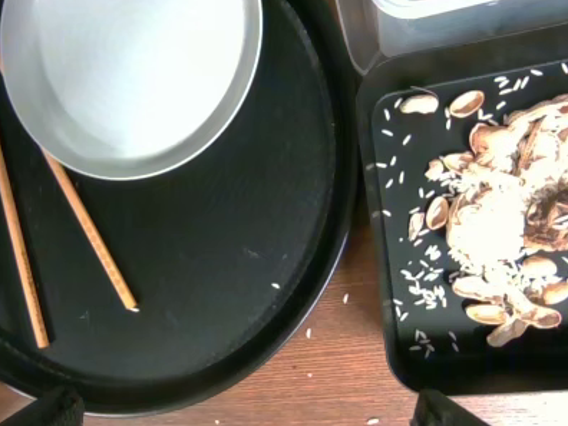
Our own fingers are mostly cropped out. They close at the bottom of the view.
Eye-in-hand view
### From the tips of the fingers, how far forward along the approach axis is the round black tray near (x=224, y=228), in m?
Looks like 0.219 meters.

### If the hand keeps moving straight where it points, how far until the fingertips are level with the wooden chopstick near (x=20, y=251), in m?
0.242 meters.

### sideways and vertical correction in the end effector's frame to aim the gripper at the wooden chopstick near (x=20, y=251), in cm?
To line the gripper up with the wooden chopstick near (x=20, y=251) in its own frame, it should move 17.0 centimeters to the left and 8.1 centimeters down.

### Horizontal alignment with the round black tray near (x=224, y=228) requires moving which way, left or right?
Left, no doubt.

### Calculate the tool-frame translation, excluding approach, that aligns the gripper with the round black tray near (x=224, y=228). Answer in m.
The alignment correction needed for the round black tray near (x=224, y=228) in the gripper's frame is 0.015 meters to the left and 0.052 meters down.

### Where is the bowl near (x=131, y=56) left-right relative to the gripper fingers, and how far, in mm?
Just about 81 millimeters to the left.

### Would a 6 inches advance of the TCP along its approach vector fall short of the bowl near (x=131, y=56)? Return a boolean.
True

